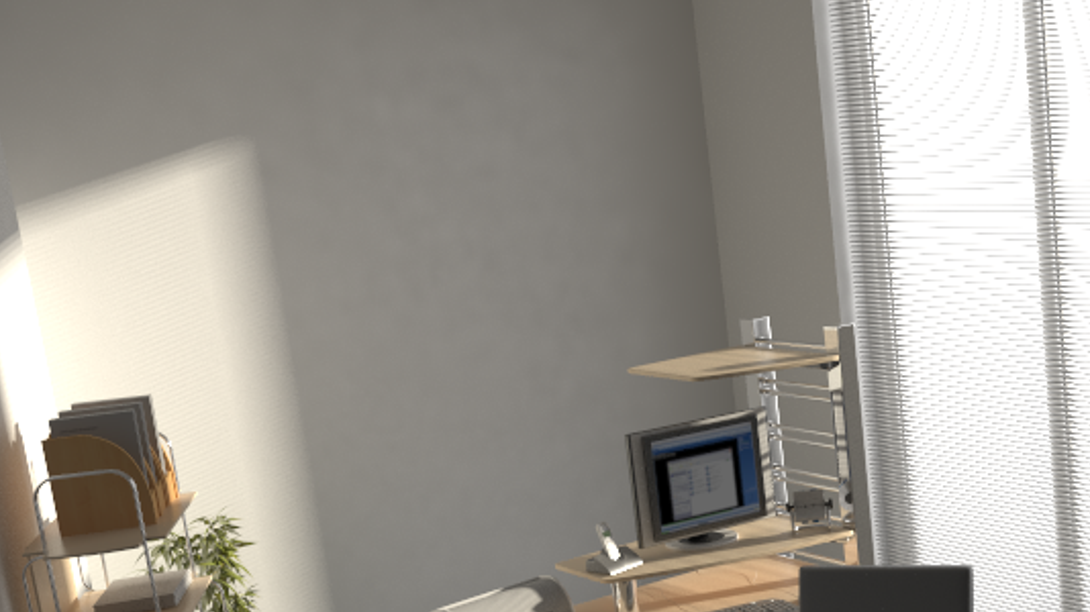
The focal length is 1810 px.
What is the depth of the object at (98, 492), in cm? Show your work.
Opposite edges: (53, 499), (167, 499)
Actual size ≈ 30.1 cm
Size in pixels = 167 - 53 = 114 px
Depth = focal length · actual size / size in pixels = 1810 · 30.1 / 114 = 477.9 cm
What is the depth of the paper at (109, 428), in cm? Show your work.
Opposite edges: (49, 431), (145, 431)
Actual size ≈ 25.5 cm
Size in pixels = 145 - 49 = 96 px
Depth = focal length · actual size / size in pixels = 1810 · 25.5 / 96 = 480.8 cm
